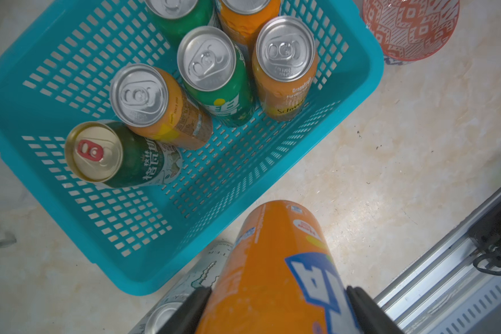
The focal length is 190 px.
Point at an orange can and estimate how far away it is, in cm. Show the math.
Location: (152, 104)
Opposite edges: (135, 133), (181, 88)
Apparent size = √((181 - 135)² + (133 - 88)²) = 64 px
Physical size ≈ 5.8 cm
Distance = focal length · physical size / apparent size = 190 · 5.8 / 64 = 17.2 cm
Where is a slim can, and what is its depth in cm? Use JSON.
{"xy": [113, 158], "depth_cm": 18.0}
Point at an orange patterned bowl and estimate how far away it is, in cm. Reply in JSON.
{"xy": [412, 26], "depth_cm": 26.5}
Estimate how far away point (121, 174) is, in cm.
18.4
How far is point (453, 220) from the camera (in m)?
0.298
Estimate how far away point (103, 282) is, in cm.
30.3
